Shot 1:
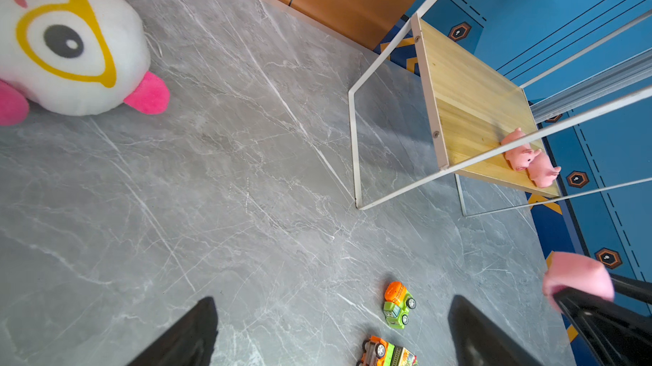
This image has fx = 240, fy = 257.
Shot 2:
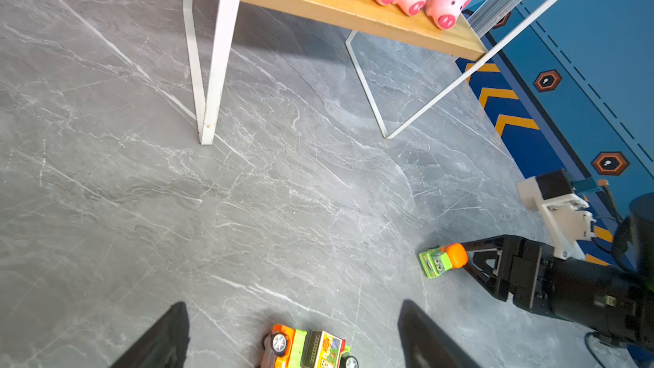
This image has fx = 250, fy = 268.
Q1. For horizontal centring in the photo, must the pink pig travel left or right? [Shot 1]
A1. Left.

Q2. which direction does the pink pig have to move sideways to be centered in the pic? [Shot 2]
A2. Left.

